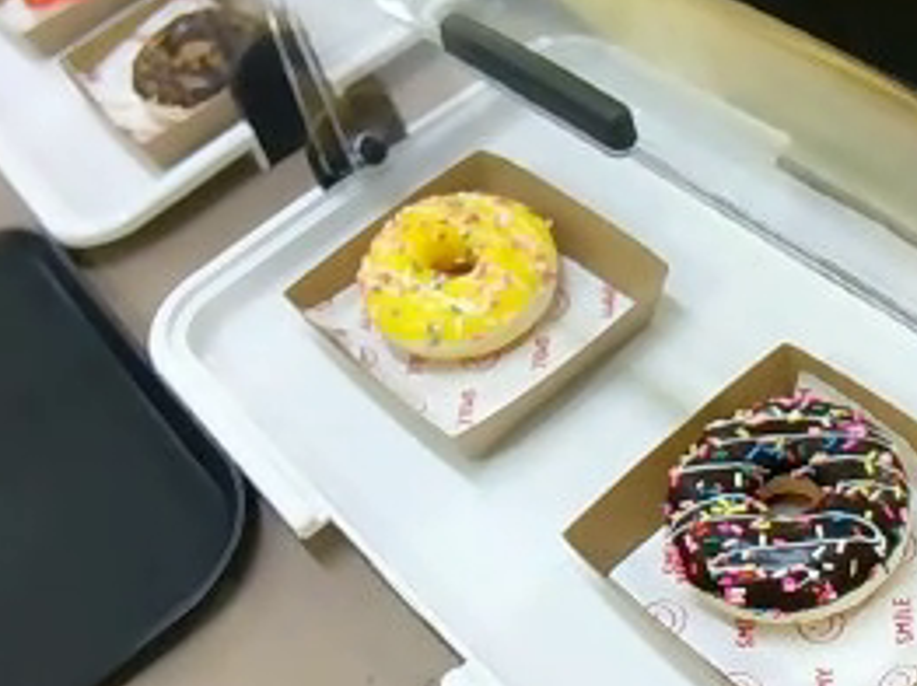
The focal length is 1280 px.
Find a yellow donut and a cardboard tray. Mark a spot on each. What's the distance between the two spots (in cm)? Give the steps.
Yellow donut: pixel (463, 271), depth ≈ 58.5 cm
Cardboard tray: pixel (589, 239), depth ≈ 59.7 cm
Gap in the image plane ≈ 6.0 cm
Depth gap = 59.7 - 58.5 = 1.2 cm
Distance = √(gap in the image plane² + depth gap²) = √(6.0² + 1.2²) = 6.1 cm
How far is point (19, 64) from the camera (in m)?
0.841
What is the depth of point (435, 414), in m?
0.557
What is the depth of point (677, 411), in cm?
55.2
